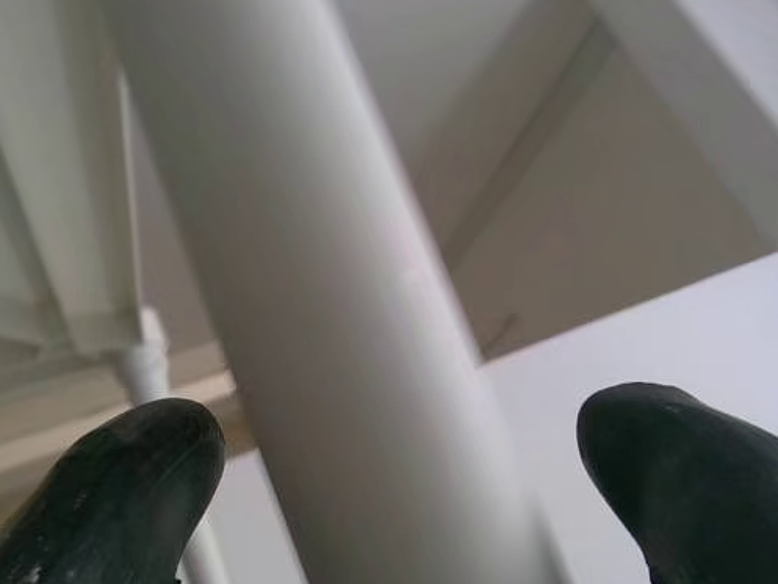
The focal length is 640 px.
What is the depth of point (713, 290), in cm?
83.3
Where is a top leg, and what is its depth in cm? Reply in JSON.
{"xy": [349, 395], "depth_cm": 7.4}
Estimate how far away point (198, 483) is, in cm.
9.0
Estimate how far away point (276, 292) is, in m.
0.076
